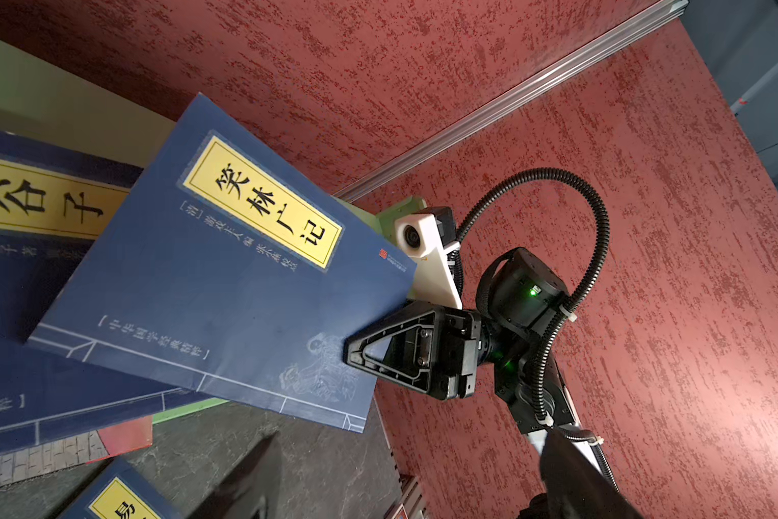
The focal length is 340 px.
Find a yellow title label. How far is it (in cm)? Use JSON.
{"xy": [224, 178], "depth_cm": 18.8}
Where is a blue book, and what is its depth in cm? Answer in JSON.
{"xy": [220, 291], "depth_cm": 18.5}
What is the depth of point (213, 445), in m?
0.478
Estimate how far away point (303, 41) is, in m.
0.480
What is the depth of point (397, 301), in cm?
27.8
